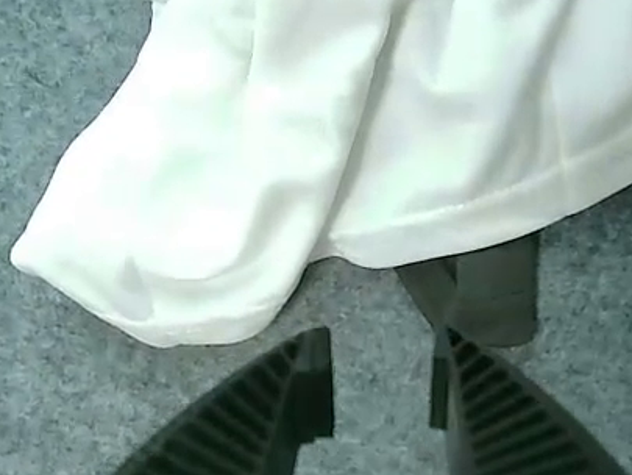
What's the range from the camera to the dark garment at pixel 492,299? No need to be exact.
Around 0.23 metres.
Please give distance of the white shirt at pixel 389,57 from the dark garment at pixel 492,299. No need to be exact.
Straight line: 0.09 metres.
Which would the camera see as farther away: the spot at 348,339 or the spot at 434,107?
The farther one is the spot at 348,339.
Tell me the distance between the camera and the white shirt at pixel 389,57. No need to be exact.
The white shirt at pixel 389,57 sits about 0.21 metres away.
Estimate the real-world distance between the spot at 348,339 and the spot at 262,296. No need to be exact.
About 0.04 metres apart.
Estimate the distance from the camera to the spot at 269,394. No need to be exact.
0.11 metres, roughly.
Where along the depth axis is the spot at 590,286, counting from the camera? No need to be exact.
I'd estimate 0.24 metres.
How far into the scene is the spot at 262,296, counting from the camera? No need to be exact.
The camera is 0.24 metres from the spot at 262,296.
